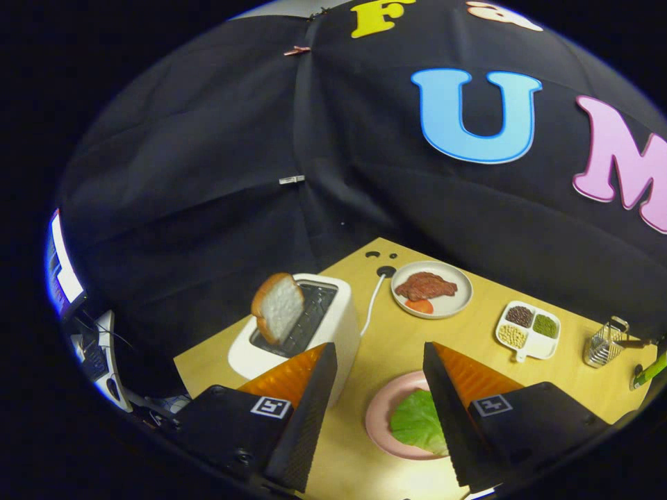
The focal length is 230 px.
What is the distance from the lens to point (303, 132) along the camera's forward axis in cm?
76.9

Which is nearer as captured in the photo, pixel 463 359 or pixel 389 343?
pixel 463 359

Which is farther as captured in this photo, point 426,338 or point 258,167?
point 258,167

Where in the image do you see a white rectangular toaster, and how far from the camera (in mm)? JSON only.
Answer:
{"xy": [342, 319], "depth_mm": 297}

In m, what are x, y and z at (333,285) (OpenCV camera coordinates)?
(-0.002, 0.061, 0.343)

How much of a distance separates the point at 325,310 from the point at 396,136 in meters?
0.56

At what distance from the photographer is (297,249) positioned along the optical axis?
0.96 meters

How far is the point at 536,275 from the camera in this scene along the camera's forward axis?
1.353 feet

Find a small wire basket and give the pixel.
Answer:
[604, 344]

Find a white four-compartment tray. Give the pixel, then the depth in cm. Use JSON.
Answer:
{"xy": [529, 332], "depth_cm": 30.6}

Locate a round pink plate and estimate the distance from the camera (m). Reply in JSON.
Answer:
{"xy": [377, 417], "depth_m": 0.246}

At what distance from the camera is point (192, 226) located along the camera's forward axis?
2.197 ft

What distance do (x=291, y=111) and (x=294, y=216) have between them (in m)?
0.49

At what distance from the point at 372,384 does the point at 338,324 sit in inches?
6.58

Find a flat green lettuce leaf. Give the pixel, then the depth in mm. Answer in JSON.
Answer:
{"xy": [417, 421], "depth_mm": 212}

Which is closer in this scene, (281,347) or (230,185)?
(281,347)

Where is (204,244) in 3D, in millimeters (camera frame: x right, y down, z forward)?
(-469, -26, 726)

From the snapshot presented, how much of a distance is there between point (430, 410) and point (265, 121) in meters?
1.00

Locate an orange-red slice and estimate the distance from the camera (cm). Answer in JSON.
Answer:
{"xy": [418, 305], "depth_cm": 46.8}

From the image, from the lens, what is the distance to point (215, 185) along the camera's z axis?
0.67 m

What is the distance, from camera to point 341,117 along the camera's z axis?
66.2 centimetres

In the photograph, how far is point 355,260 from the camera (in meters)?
0.68

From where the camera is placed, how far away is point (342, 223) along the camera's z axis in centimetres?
93.4
